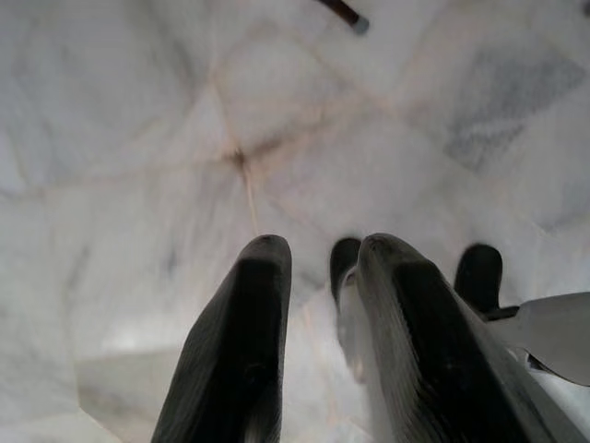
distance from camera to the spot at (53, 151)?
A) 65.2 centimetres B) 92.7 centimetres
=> A
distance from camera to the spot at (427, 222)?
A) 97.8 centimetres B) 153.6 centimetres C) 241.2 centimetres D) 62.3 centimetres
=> D
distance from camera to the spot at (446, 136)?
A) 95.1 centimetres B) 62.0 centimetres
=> B
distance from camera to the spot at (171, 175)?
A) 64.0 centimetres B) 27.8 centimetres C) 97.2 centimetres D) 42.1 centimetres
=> A
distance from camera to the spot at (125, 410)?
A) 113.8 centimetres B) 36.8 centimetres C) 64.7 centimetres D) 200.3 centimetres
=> C
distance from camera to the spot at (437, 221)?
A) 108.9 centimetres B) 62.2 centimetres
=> B
